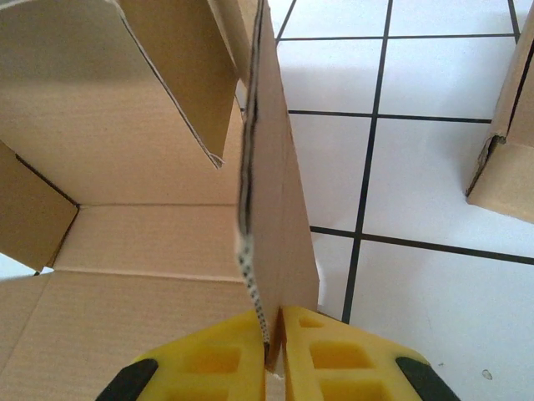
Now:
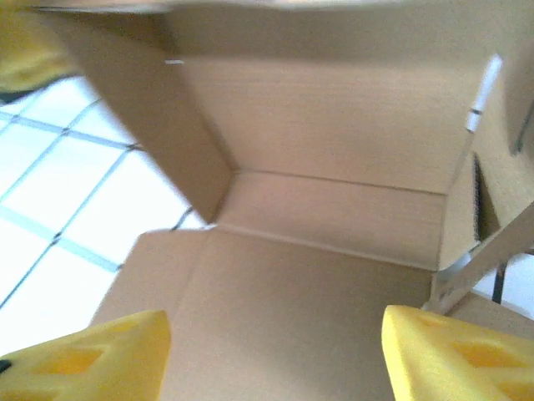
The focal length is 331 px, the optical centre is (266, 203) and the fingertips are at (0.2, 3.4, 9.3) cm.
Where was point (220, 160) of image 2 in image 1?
[57, 198]
